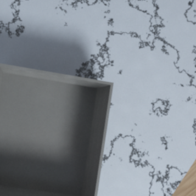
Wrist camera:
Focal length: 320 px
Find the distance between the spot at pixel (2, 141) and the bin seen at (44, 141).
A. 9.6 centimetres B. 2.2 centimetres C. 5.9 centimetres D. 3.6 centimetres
C.
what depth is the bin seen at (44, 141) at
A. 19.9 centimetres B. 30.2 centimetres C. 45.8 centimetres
C.
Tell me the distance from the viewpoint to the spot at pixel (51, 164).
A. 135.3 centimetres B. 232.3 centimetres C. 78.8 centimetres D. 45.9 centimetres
D.
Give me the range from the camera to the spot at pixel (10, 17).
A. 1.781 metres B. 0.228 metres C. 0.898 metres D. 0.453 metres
D.
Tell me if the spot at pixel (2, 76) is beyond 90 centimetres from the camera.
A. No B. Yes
A.
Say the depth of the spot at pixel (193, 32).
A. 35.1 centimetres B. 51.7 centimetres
B.
